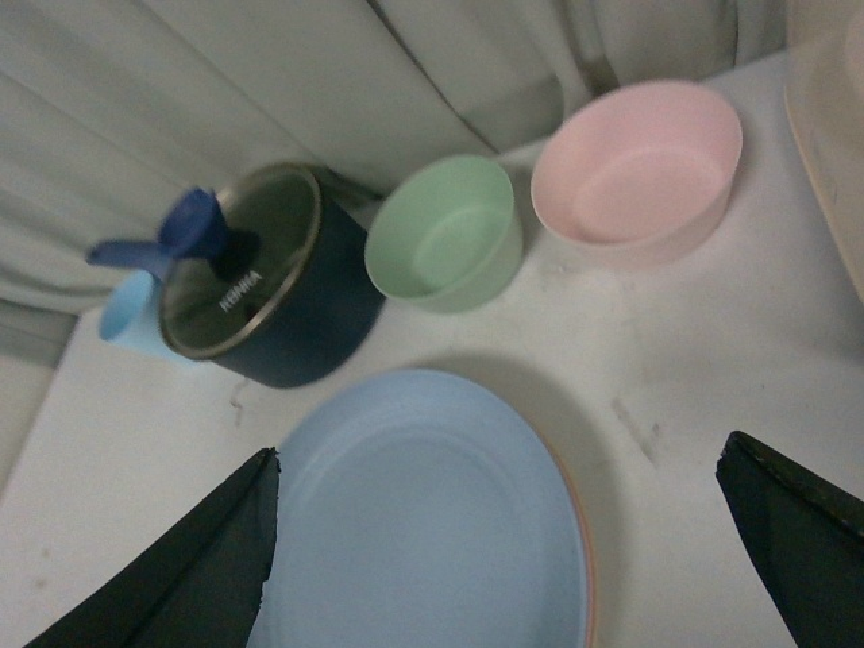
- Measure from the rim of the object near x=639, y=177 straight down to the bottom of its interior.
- 4.2 centimetres
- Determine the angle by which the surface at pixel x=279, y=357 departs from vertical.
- 4 degrees
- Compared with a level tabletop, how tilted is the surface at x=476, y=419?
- 47 degrees
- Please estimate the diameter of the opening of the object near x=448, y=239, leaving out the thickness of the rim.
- 11.1 centimetres
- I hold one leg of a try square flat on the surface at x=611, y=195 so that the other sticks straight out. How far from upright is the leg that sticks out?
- 1 degree
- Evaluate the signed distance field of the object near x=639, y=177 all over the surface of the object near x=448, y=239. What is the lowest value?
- 1.2 centimetres
